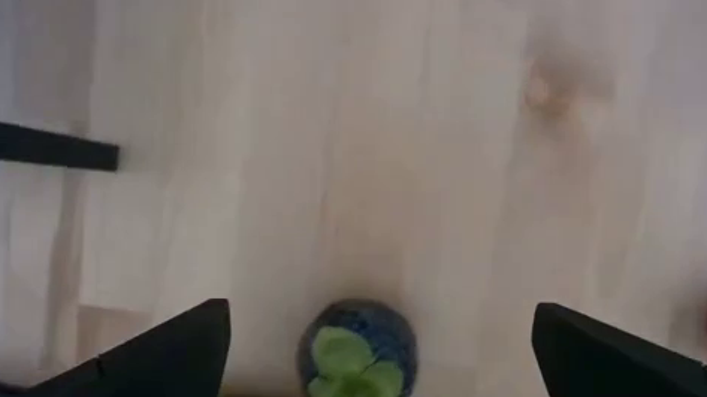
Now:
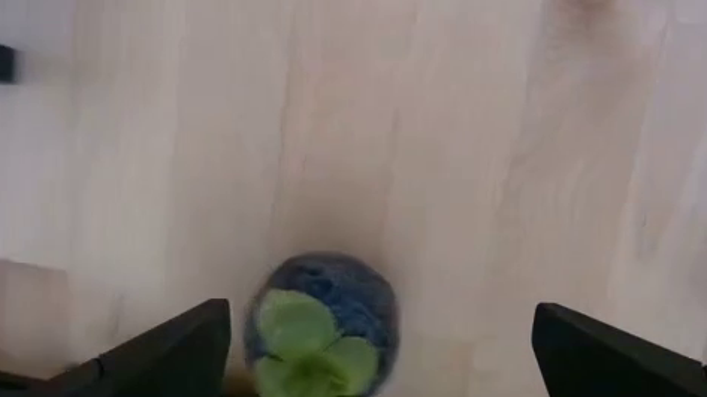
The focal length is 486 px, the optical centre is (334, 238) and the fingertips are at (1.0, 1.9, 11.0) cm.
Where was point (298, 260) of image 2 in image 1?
[339, 305]
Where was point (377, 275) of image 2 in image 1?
[399, 315]
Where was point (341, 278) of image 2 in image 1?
[373, 318]
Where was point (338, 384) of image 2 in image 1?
out of view
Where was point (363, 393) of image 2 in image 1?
out of view
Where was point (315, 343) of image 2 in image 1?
[355, 366]
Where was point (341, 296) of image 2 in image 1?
[375, 331]
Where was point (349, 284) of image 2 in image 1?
[379, 322]
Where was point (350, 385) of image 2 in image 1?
out of view
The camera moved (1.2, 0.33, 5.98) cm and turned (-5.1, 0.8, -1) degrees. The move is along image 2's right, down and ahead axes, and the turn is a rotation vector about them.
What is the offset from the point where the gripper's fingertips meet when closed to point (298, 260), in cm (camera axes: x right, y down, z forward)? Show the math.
Match in image 1: (339, 305)
Lens distortion: small
Corrected for the turn = (339, 305) rotated by (5.1, -0.8, 1) degrees = (331, 261)
Shift in x = 331 - 298 = 33 px
Pixels from centre = 331 - 334 = -3 px
Depth = (focal length × move right - pixels from centre × move ahead) / shift = (486 × 1.2 - (-3) × 5.98) / 33 = (583.2 - (-17.94)) / 33 = 601.14 / 33 = 18.2 cm
Right of the camera = (x - centre x) × depth / focal length = (298 - 334) × 18.2 / 486 = -1.3 cm
Down from the camera = (y - centre y) × depth / focal length = (260 - 238) × 18.2 / 486 = 0.8 cm
Offset = (right, down, depth) - fingertips = (-1.3, 0.8, 18.2) - (1.0, 1.9, 11.0) = (-2.3, -1.1, 7.2) cm
Is that point where the fingertips would close? no
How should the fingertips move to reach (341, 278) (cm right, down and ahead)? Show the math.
Match in image 1: (373, 318)
Lens distortion: small
Corrected for the turn = (373, 318) rotated by (5.1, -0.8, 1) degrees = (365, 275)
Shift in x = 365 - 341 = 24 px
Pixels from centre = 365 - 334 = 31 px
Depth = (focal length × move right - pixels from centre × move ahead) / shift = (486 × 1.2 - 31 × 5.98) / 24 = (583.2 - 185.38) / 24 = 397.82 / 24 = 16.6 cm
Right of the camera = (x - centre x) × depth / focal length = (341 - 334) × 16.6 / 486 = 0.2 cm
Down from the camera = (y - centre y) × depth / focal length = (278 - 238) × 16.6 / 486 = 1.4 cm
Offset = (right, down, depth) - fingertips = (0.2, 1.4, 16.6) - (1.0, 1.9, 11.0) = (-0.8, -0.5, 5.6) cm
Is that point where the fingertips would close? no
